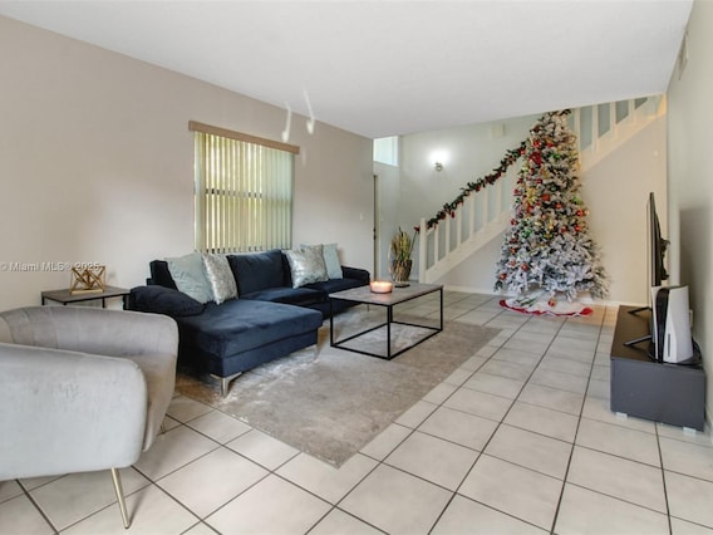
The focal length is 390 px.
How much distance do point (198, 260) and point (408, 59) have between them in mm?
2602

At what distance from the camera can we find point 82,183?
311 cm

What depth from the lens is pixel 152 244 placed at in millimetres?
3616

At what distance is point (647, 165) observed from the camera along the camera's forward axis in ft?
18.1

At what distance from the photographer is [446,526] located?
4.94ft

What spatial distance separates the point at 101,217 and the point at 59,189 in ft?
1.18

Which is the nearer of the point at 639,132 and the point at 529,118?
the point at 639,132

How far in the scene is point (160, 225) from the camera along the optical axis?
12.0 ft

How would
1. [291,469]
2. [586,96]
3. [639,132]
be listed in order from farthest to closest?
[639,132], [586,96], [291,469]

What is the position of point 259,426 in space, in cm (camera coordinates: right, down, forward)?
(-56, 91, 224)

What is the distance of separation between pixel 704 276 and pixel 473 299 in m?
4.00

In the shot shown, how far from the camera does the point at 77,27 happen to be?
9.36 ft

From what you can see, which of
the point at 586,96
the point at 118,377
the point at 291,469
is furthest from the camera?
the point at 586,96

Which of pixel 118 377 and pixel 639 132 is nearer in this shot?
pixel 118 377

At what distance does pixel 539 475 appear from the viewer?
6.04ft

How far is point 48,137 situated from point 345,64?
2.48 m

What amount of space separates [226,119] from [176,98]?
57cm

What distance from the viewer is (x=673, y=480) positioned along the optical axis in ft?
6.02

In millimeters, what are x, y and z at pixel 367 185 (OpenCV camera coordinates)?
(165, -1357, 6517)

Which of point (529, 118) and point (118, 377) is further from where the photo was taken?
point (529, 118)

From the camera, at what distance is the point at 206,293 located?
138 inches

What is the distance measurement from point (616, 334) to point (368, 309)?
2971mm

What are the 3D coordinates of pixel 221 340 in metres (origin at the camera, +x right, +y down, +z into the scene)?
(-0.90, 0.49, 2.58)
